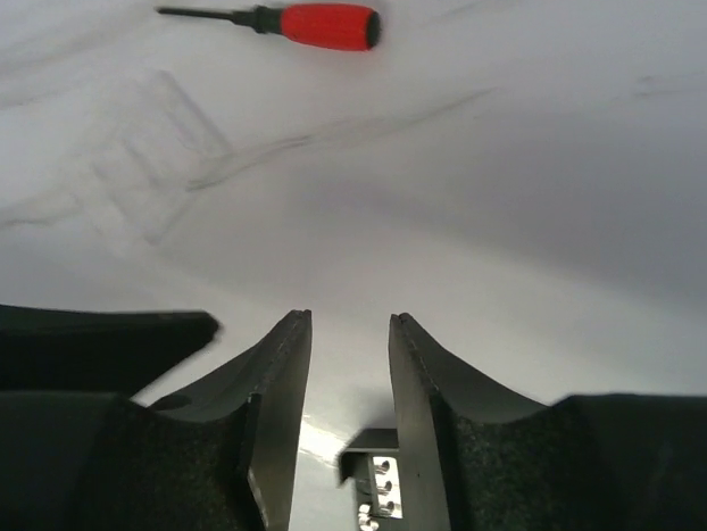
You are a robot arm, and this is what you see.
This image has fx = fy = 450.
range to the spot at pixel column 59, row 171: 336 millimeters
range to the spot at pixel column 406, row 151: 247 millimeters
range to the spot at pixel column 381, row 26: 253 millimeters
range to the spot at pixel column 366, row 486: 232 millimeters
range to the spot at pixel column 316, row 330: 263 millimeters
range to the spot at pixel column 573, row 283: 218 millimeters
